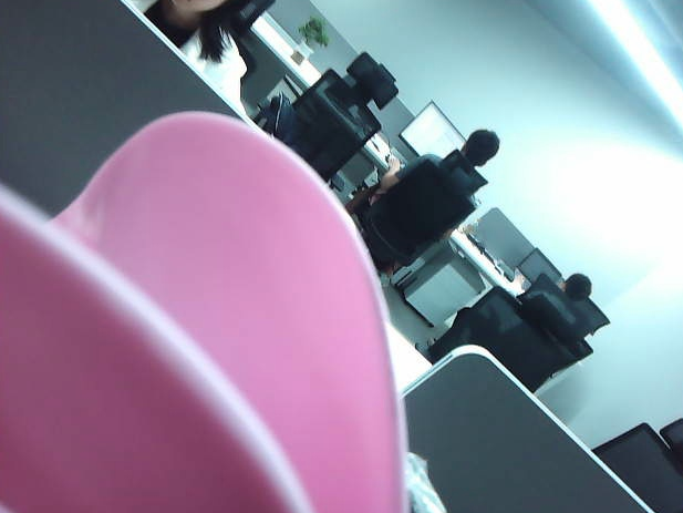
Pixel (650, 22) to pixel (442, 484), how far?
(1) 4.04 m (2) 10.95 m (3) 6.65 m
(1)
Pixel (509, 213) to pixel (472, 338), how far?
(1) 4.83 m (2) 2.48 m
(2)
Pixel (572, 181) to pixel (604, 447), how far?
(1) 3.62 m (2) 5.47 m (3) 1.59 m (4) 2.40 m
(4)
